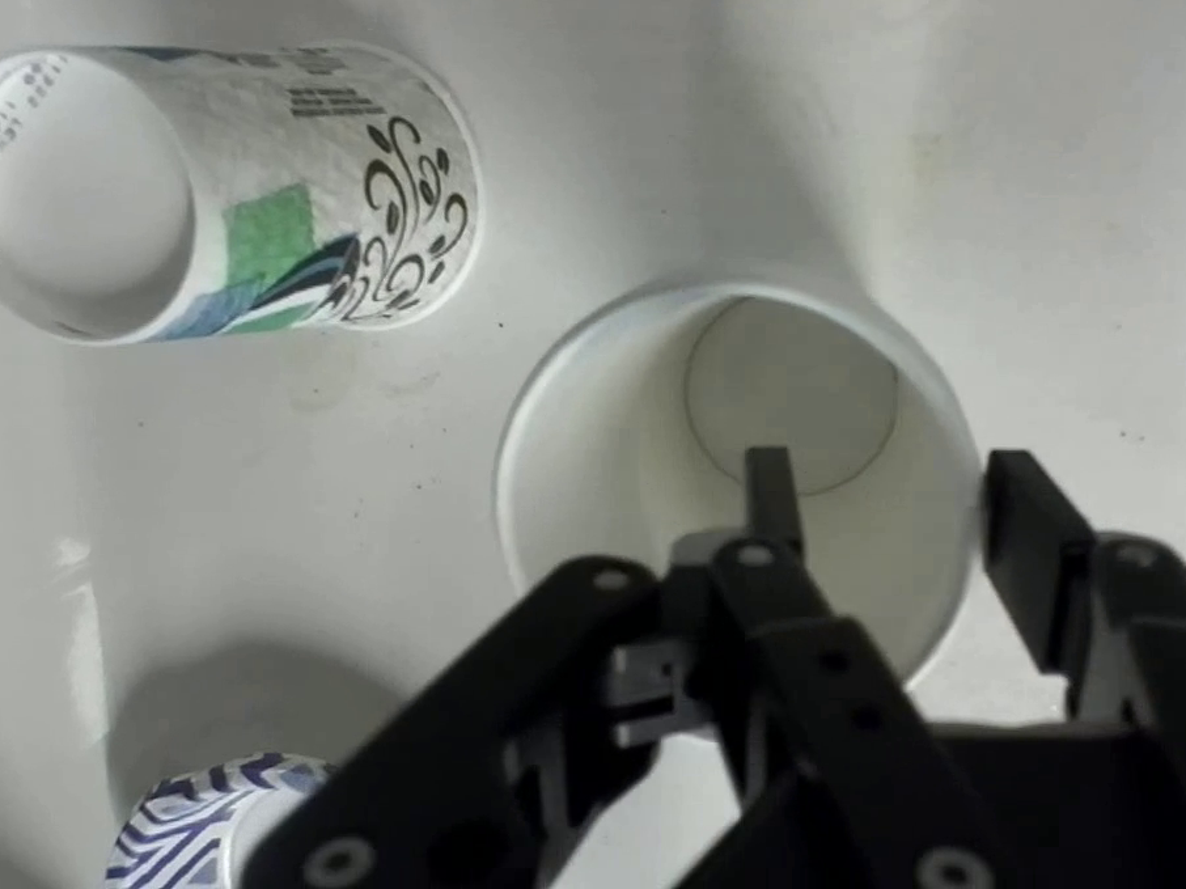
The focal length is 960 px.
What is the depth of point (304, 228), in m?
0.222
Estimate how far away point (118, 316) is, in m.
0.205
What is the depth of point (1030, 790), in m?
0.088
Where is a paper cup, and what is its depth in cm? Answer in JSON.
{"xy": [199, 193], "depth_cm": 19.4}
